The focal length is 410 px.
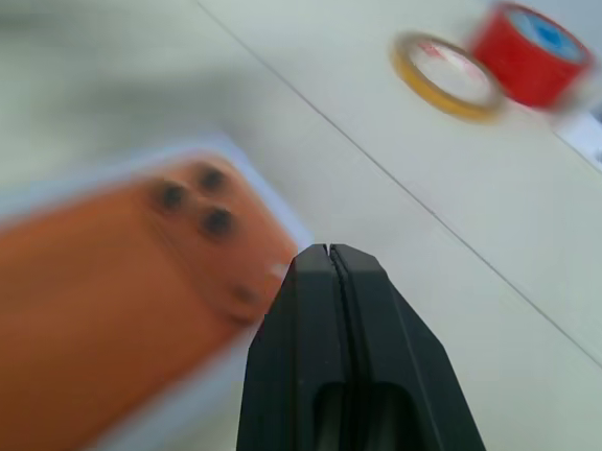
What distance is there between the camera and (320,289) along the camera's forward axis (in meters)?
0.075

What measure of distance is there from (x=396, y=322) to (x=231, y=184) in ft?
0.491

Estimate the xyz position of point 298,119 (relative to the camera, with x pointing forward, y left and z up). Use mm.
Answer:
(280, 2, 72)

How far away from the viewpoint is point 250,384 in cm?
6.2

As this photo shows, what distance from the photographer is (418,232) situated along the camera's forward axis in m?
0.253

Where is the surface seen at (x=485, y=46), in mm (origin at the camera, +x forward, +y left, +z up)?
(412, -183, 178)

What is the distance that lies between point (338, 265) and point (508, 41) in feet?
1.329

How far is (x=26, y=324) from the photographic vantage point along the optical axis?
14.0 cm

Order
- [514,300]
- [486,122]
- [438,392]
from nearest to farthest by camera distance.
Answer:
[438,392] → [514,300] → [486,122]

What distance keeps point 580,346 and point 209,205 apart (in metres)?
0.227

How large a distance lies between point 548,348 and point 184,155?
229 millimetres

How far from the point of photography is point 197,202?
19.2cm

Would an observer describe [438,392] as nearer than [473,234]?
Yes

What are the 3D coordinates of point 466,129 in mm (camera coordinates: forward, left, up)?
(349, -139, 80)

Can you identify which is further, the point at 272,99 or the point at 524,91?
the point at 524,91

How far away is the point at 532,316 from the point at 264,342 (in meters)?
0.227

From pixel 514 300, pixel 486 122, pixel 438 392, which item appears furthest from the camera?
pixel 486 122

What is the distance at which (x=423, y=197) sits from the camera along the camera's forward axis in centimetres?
27.5

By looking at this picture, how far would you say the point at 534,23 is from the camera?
412 millimetres

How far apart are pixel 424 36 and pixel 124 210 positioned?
0.365 meters

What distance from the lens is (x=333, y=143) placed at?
277mm

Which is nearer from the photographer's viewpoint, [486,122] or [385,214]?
[385,214]

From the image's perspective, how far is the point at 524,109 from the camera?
0.413 metres
